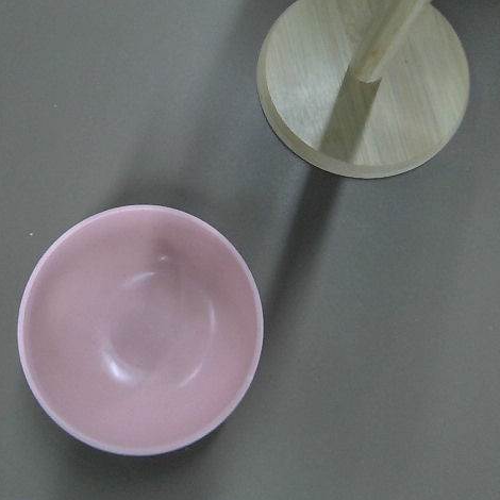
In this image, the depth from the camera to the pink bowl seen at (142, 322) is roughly 330 millimeters.
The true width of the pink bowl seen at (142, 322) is 136 millimeters.
